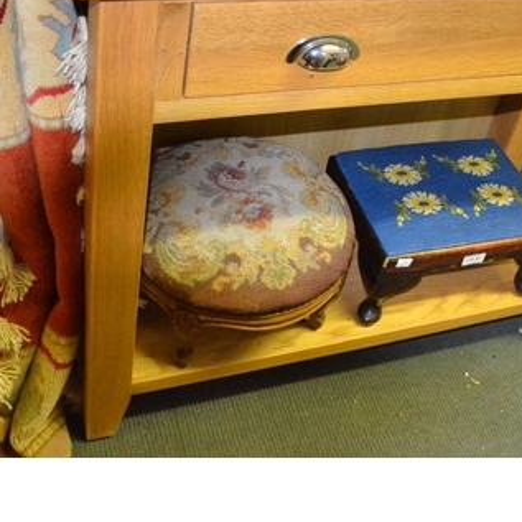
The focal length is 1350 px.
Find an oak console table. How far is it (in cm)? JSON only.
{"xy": [405, 74], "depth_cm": 153.6}
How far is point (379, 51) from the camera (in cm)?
149.6
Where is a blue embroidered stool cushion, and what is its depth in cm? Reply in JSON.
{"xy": [440, 214], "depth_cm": 188.1}
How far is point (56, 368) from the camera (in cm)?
171.2
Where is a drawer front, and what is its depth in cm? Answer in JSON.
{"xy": [422, 37], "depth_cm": 150.7}
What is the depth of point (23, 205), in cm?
156.4
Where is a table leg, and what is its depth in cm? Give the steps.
Pixel: (116, 198)
Edges: (102, 435), (125, 4)
Size in pixels = √((125 - 102)² + (435 - 4)²) = 432 px
Actual size ≈ 47.0 cm
Depth = focal length · actual size / size in pixels = 1350 · 47.0 / 432 = 146.9 cm
